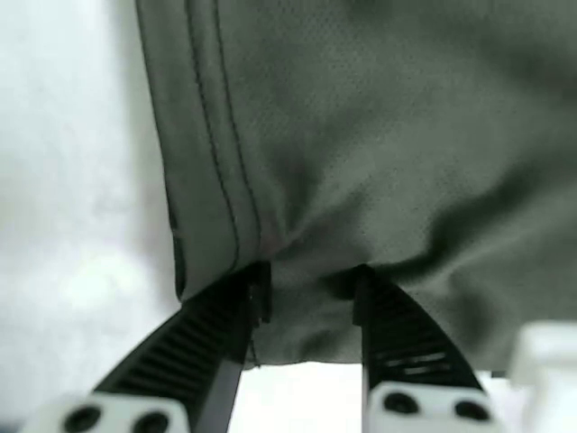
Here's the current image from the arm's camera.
Pixel (87,314) — depth, in centimeters? -> 13.3 centimetres.
Looking at this photo, what's the depth of pixel (248,256), in centimeters? -> 12.8 centimetres.
Pixel (87,314) and pixel (561,251): distance, in centimeters? -> 15.5 centimetres.
Can you tell me whether pixel (561,251) or pixel (141,115) is closer to the camera? -> Pixel (141,115).
Give me the depth of pixel (442,242). Report lengths in centimeters. -> 13.0 centimetres.
